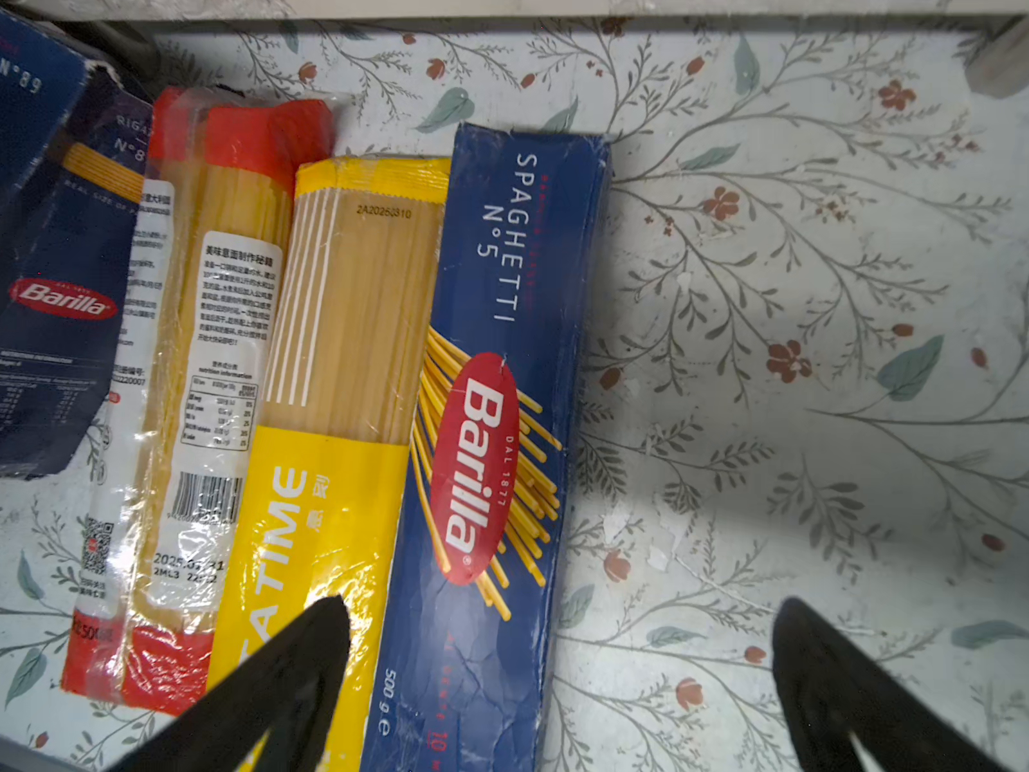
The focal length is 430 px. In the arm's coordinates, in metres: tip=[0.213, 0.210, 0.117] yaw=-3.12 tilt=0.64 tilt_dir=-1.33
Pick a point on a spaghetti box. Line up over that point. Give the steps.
Spaghetti box: pixel (500, 267)
Going straight down, the gripper lands at: (592, 530)
Gap right in the image ≈ -0.032 m
Gap up in the image ≈ 0.103 m
Image right, in the arm's axes = (cos(yaw), sin(yaw)) = (cos(-3.12), sin(-3.12)) = (-1.000, -0.022)
Image up, in the arm's axes = (-sin(yaw), cos(yaw)) = (0.022, -1.000)
Move = gap right · image right + gap up · image up = -0.032 · (-1.000, -0.022) + 0.103 · (0.022, -1.000) = (0.034, -0.102) m
Target = tip + move = (0.213, 0.210) + (0.034, -0.102) = (0.247, 0.108) m
Length of the move = √(0.034² + (-0.102)²) = 0.108 m
Lined up to begin with (within 0.02 m)? 0.108 ≥ 0.02, so no
